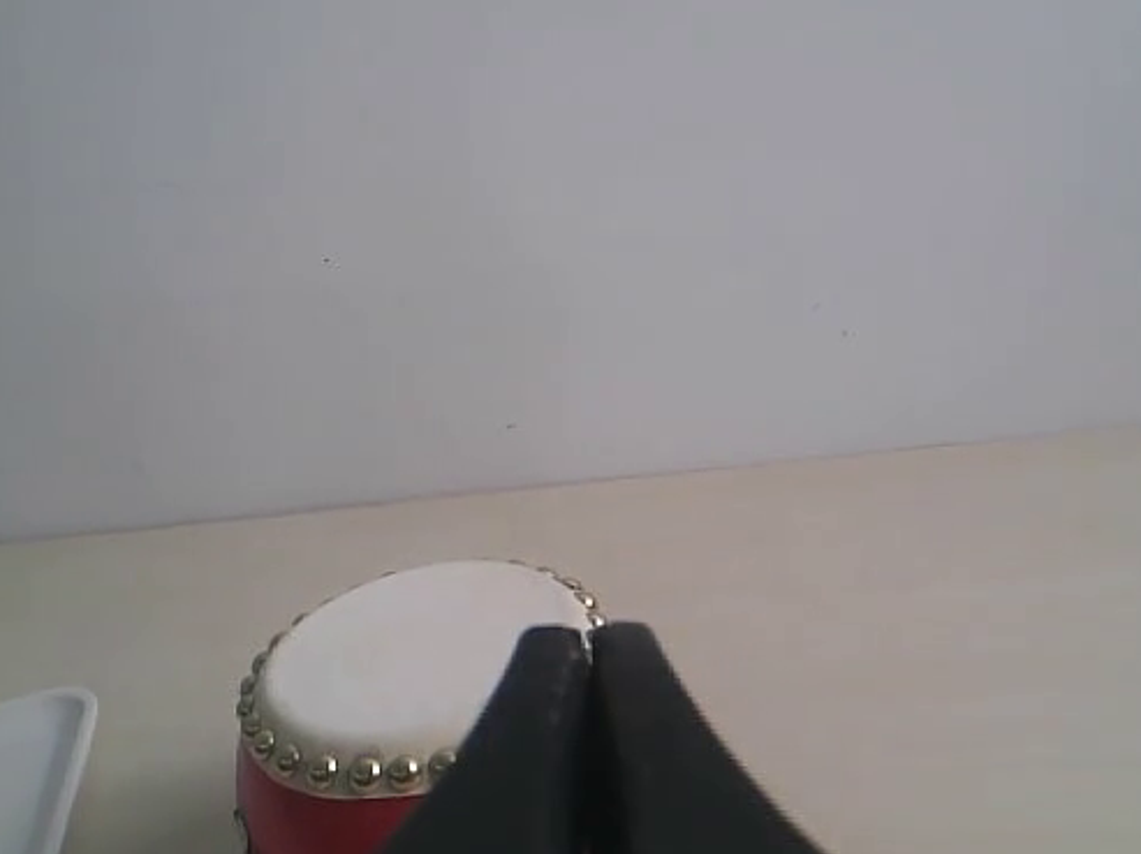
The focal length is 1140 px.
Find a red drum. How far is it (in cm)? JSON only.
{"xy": [385, 718], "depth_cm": 32.6}
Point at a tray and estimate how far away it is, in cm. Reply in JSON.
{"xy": [3, 811], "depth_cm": 48.6}
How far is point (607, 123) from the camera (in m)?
0.62
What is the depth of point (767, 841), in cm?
7.7
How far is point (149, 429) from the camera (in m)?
0.72
